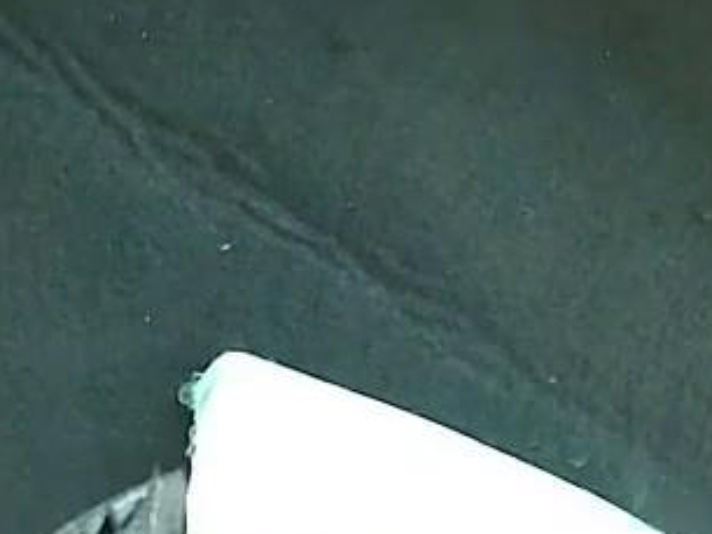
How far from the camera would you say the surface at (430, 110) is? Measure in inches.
approximately 11 in
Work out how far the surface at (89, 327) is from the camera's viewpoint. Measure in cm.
approximately 26 cm
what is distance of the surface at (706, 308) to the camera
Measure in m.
approximately 0.26 m
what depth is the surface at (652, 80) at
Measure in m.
approximately 0.28 m
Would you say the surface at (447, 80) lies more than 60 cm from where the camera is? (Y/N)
N
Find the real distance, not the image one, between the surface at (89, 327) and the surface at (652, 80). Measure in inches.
approximately 6 in
